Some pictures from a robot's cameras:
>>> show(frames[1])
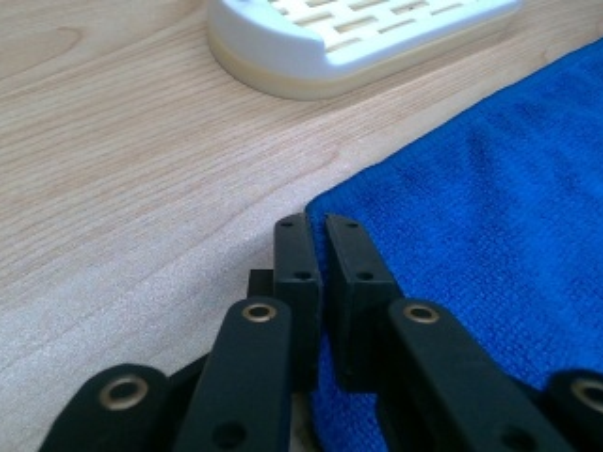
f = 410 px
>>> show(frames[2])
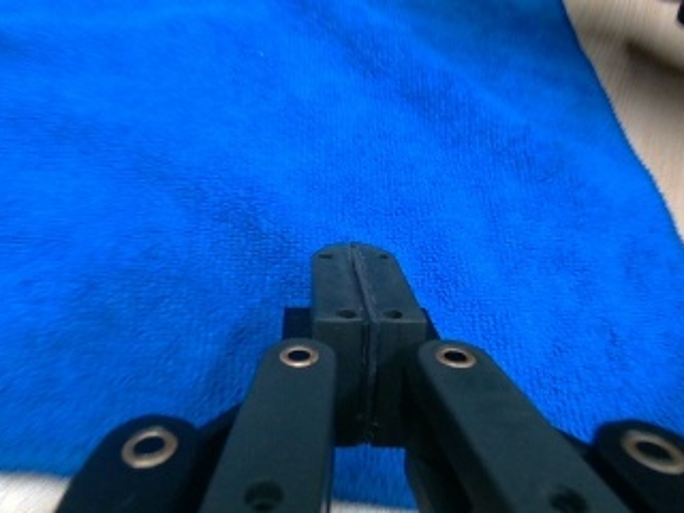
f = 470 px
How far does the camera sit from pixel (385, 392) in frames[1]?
Roughly 75 mm
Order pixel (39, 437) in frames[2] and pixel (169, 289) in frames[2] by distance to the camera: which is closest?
Pixel (39, 437) in frames[2]
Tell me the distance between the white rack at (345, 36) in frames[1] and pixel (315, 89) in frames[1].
Roughly 25 mm
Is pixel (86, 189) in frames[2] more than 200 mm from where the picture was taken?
No
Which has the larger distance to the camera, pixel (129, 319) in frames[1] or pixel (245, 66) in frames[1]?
Pixel (245, 66) in frames[1]
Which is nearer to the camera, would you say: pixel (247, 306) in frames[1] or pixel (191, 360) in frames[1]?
Pixel (247, 306) in frames[1]
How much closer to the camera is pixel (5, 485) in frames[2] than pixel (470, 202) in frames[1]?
53 mm
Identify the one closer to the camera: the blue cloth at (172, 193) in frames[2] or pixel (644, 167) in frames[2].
The blue cloth at (172, 193) in frames[2]
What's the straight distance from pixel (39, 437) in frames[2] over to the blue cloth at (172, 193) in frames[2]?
Roughly 74 mm
